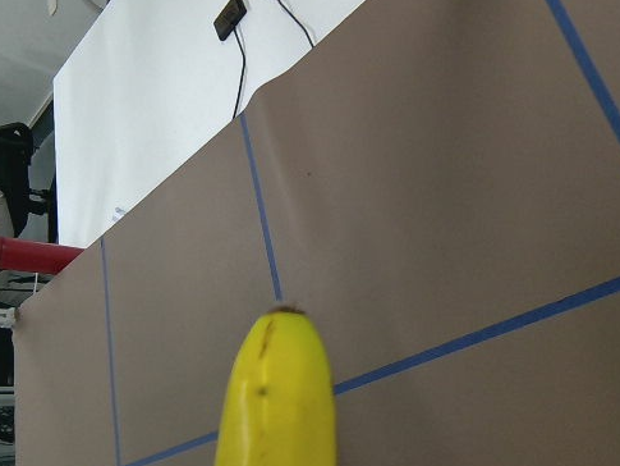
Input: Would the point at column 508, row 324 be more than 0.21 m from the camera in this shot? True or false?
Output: true
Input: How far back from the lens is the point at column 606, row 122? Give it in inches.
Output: about 18.7 in
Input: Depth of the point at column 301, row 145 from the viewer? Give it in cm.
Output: about 69.3 cm
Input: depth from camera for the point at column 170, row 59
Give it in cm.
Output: about 114.7 cm
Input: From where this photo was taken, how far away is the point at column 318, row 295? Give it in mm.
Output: about 633 mm
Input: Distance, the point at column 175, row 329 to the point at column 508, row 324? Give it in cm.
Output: about 45.4 cm
